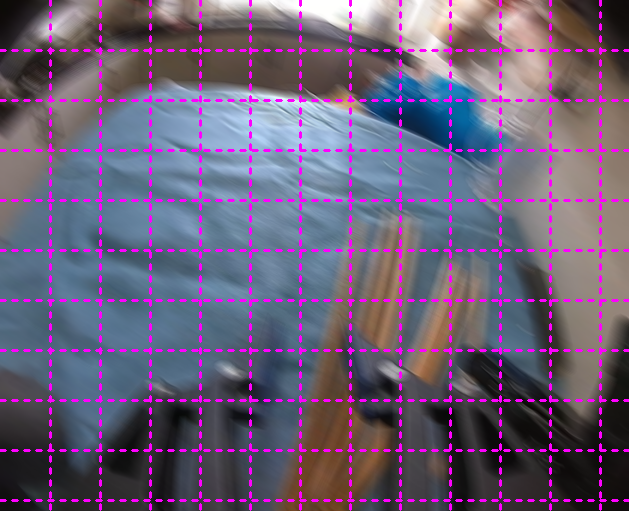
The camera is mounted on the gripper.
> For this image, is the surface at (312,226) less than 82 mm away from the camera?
No.
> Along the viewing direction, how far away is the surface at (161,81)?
867 mm.
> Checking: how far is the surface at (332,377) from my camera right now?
128 mm.
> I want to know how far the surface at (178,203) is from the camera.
162 mm.
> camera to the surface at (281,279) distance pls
153 mm.
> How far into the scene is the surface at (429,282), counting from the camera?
184 mm.
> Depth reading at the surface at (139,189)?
159 mm.
